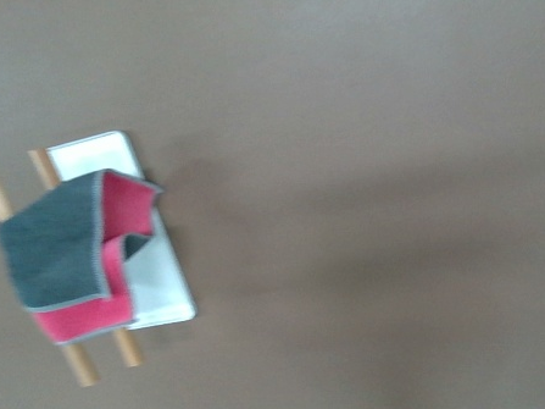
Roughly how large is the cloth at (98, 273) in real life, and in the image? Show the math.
True size ≈ 15.2 cm
Edge pixels: (68, 181), (115, 326)
Apparent size = √((115 - 68)² + (326 - 181)²) = 152 px
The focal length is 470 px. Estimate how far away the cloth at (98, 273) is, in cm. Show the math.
Distance = focal length · true size / apparent size = 470 · 15.2 / 152 = 47.0 cm
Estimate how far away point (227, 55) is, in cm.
48.1
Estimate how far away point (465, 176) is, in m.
0.50
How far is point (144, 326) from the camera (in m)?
0.62
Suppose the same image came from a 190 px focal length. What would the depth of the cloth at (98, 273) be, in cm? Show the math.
Distance = focal length · true size / apparent size = 190 · 15.2 / 152 = 19.0 cm
